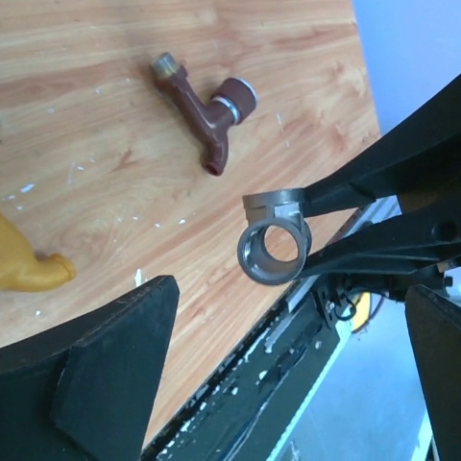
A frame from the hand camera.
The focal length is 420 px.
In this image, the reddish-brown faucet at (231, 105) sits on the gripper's left.
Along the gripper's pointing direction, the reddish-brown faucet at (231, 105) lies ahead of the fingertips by 9.6 in.
